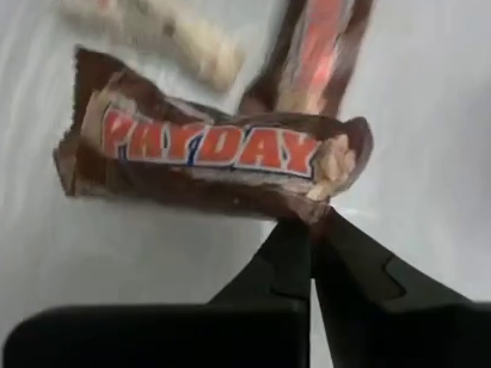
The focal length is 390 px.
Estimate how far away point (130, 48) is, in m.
0.158
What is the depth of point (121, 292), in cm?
14.0
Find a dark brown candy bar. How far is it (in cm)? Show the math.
Pixel: (155, 147)
Opposite edges: (73, 121), (349, 185)
Span in pixels = √((349 - 73)² + (185 - 121)²) = 283 px
Physical span ≈ 7.8 cm
Distance = focal length · physical span / span in pixels = 390 · 7.8 / 283 = 10.7 cm
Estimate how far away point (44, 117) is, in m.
0.146
